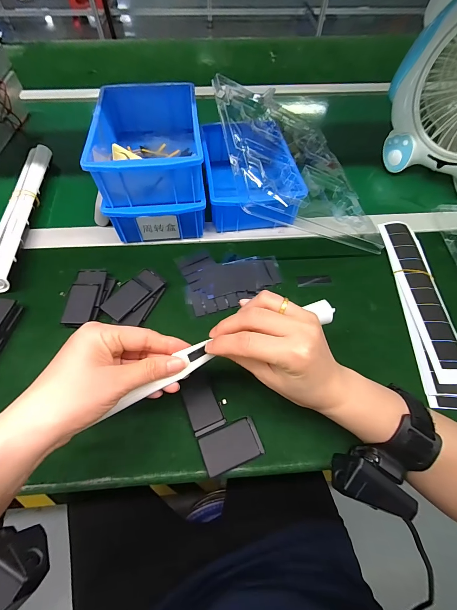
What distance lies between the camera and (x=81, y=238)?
0.425 m

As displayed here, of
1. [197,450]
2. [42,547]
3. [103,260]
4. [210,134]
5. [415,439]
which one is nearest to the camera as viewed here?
[42,547]

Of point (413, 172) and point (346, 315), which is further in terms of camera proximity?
point (413, 172)

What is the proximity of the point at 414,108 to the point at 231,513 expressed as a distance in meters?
0.732

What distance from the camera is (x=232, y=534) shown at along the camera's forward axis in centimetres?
45.6

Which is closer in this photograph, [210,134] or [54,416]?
[54,416]

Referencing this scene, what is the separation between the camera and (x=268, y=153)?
41.8cm

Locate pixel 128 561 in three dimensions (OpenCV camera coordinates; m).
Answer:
(-0.157, 0.401, 0.437)

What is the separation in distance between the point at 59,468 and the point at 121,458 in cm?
6.1

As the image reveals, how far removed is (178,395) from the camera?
0.294 meters

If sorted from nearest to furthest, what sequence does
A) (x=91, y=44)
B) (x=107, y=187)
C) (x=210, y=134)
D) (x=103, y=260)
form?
(x=107, y=187)
(x=103, y=260)
(x=210, y=134)
(x=91, y=44)

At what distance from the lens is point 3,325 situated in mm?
328

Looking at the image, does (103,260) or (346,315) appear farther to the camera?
(103,260)

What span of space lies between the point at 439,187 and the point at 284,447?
566mm

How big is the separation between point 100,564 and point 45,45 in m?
1.221

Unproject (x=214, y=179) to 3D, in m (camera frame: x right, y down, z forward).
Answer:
(-0.021, -0.192, 0.431)

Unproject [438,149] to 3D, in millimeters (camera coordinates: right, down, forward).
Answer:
(353, -261, 472)

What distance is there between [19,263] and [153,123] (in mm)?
295

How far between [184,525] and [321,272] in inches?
18.63

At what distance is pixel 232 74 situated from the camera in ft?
2.442

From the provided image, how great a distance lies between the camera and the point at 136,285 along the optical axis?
0.360 meters

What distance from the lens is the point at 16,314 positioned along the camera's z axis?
34.2cm

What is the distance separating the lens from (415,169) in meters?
0.534
